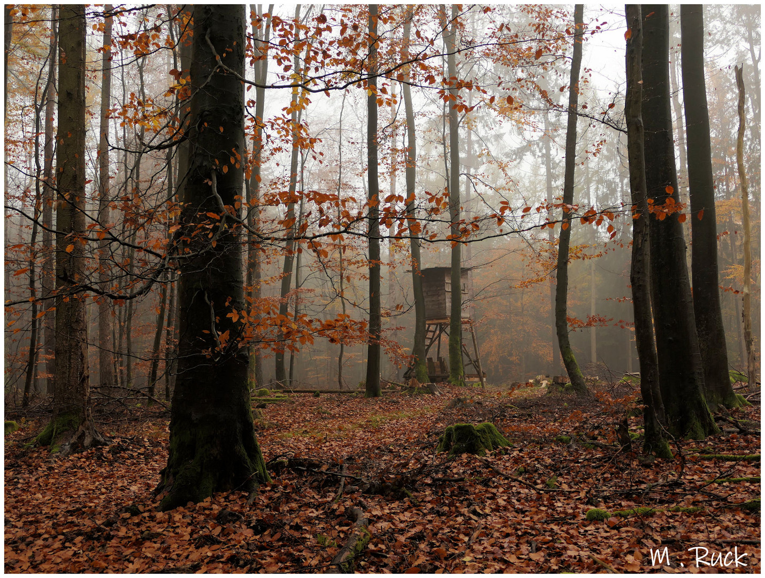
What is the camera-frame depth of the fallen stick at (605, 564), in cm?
281.4
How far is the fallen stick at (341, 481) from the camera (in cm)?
439.5
